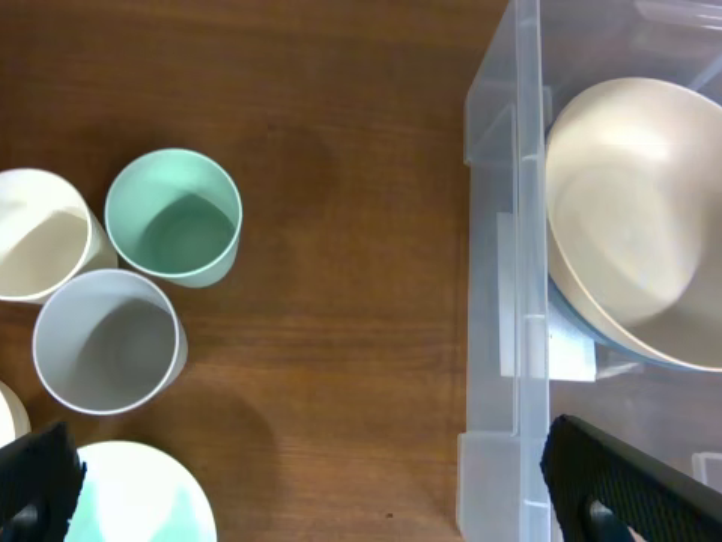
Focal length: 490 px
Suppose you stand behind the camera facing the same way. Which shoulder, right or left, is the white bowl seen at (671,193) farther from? Left
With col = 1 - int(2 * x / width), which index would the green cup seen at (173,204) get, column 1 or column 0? Column 1
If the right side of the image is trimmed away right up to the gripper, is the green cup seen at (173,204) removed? No
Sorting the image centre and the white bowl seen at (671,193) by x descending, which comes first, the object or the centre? The object
